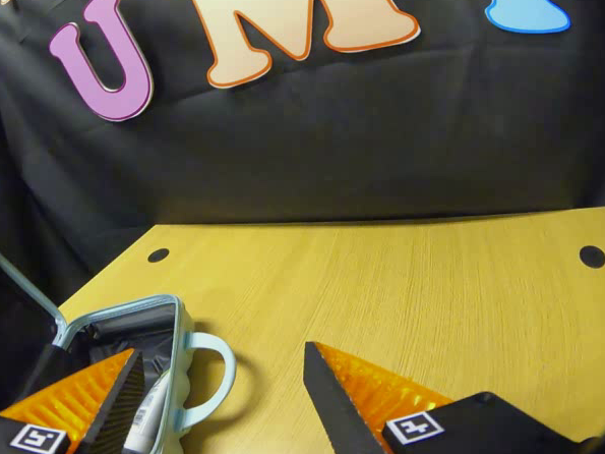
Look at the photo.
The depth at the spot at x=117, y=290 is 23.6 in.
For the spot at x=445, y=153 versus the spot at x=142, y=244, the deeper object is the spot at x=142, y=244.
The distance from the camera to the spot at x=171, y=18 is 18.0 in.
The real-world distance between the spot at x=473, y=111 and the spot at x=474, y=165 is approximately 4.1 in.
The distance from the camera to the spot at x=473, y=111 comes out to 17.9 in.
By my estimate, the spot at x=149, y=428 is 10.4 in from the camera.
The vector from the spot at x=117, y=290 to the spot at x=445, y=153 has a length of 27.7 in.
